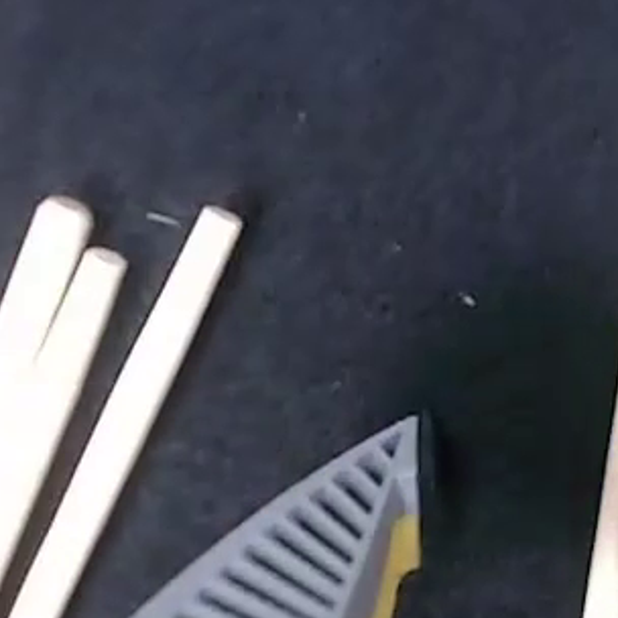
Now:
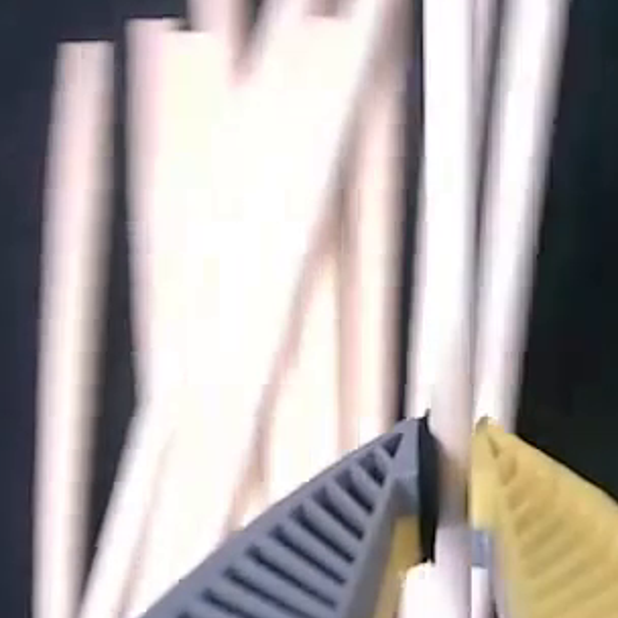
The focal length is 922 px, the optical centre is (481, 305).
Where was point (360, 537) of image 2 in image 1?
on the gripper
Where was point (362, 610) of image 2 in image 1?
on the gripper
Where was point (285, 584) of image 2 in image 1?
on the gripper
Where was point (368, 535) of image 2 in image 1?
on the gripper
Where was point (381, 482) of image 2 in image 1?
on the gripper
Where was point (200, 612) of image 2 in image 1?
on the gripper
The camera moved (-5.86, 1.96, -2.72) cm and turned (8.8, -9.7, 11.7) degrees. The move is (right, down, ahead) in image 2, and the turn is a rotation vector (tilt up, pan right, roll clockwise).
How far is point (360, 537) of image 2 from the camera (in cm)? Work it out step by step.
Match in image 1: it moves with the camera, so can't triangulate
Depth by eye ≈ 10.7 cm
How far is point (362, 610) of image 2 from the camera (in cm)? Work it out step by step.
Match in image 1: it moves with the camera, so can't triangulate
Depth by eye ≈ 9.9 cm
